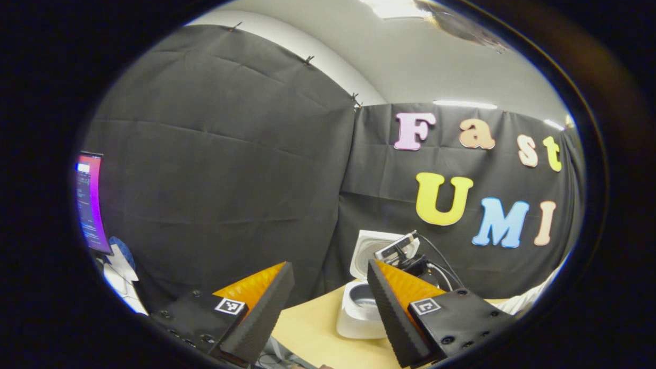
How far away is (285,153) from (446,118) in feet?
3.705

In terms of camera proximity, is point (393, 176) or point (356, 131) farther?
point (356, 131)

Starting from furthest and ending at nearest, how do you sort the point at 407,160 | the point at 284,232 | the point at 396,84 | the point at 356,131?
the point at 396,84, the point at 356,131, the point at 407,160, the point at 284,232

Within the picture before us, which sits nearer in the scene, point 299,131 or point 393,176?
point 299,131

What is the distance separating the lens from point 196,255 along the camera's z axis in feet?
1.670

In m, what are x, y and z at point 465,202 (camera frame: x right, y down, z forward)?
(0.791, 0.113, 0.743)

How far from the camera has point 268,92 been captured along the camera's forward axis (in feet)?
2.457

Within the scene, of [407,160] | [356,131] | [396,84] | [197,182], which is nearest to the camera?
[197,182]

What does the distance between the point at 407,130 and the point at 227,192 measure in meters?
1.219

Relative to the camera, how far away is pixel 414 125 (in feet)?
3.506

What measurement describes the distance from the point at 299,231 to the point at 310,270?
0.360 m

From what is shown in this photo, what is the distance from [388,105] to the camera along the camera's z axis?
4.141ft

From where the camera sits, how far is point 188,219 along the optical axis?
1.643 feet

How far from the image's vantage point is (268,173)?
81.5cm

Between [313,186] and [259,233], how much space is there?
0.460m

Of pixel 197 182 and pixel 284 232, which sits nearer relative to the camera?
pixel 197 182

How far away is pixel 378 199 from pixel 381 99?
9.361 feet

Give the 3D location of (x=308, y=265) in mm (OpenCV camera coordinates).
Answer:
(-130, 606, 1009)

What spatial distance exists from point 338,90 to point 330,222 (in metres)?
1.220

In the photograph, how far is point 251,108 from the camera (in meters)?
0.696

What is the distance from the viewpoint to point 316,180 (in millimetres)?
1077

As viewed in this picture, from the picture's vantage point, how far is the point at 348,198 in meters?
1.208

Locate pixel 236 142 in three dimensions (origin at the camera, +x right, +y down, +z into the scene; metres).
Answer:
(-0.409, -0.214, 0.664)
